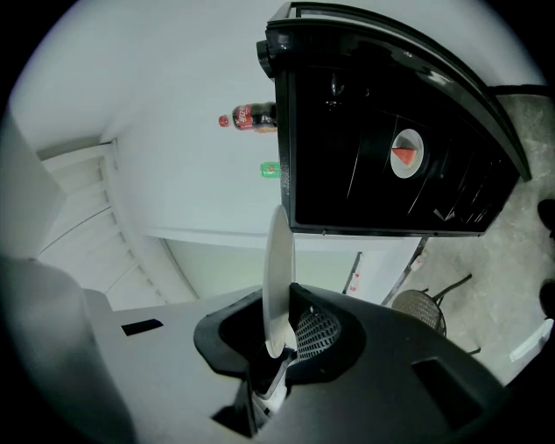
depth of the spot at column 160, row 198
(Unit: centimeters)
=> ~83 centimeters.
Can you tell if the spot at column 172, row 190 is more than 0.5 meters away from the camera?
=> Yes.
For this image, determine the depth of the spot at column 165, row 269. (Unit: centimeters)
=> ~137 centimeters.
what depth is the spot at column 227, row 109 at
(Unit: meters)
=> ~0.51 meters.
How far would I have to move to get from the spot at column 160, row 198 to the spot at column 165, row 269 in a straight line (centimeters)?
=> ~109 centimeters.
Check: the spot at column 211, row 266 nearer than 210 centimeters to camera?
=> Yes.
